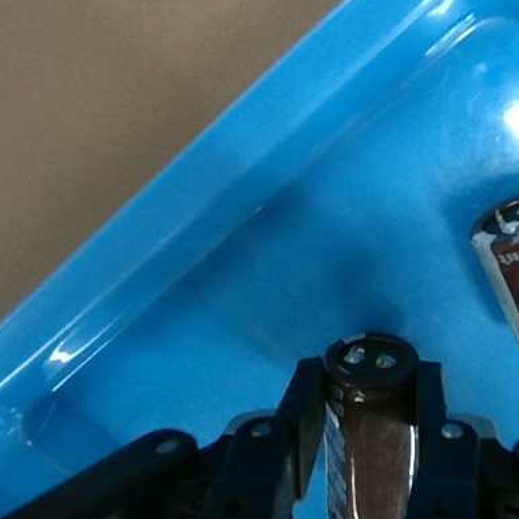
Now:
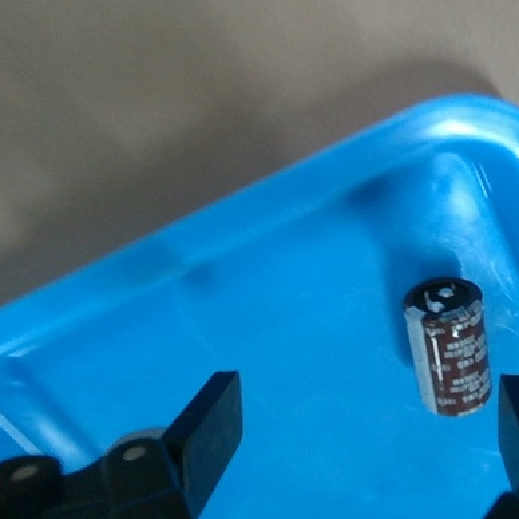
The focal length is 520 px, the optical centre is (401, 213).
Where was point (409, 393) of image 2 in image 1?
[514, 361]
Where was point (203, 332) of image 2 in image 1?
[239, 325]
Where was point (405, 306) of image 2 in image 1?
[472, 236]
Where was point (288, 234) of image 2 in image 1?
[306, 177]
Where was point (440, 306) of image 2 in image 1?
[517, 225]
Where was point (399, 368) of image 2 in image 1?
[492, 329]
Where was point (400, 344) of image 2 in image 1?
[485, 296]
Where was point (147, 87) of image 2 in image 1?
[97, 29]
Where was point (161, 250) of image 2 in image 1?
[135, 211]
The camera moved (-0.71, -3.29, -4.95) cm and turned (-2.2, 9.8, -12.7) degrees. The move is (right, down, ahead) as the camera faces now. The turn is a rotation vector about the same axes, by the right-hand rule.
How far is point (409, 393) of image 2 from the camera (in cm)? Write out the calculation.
Match in image 1: (514, 361)
Lens distortion: small
Corrected for the turn = (514, 361) rotated by (2.2, -9.8, 12.7) degrees = (391, 348)
Parallax in y = 348 - 393 = -45 px
Pixels from centre = 348 - 213 = 135 px
Depth = (focal length * move down - pixels from centre * move ahead) / parallax = (520 * (-3.29) - 135 * (-4.95)) / (-45) = (-1710.8 - (-668.25)) / (-45) = -1042.55 / (-45) = 23.2 cm
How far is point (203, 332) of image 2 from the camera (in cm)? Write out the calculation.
Match in image 1: (239, 325)
Lens distortion: small
Corrected for the turn = (239, 325) rotated by (2.2, -9.8, 12.7) degrees = (116, 261)
Parallax in x = 116 - 203 = -87 px
Pixels from centre = 116 - 401 = -285 px
Depth = (focal length * move right - pixels from centre * move ahead) / parallax = (520 * (-0.71) - (-285) * (-4.95)) / (-87) = (-369.2 - 1410.75) / (-87) = -1779.95 / (-87) = 20.5 cm
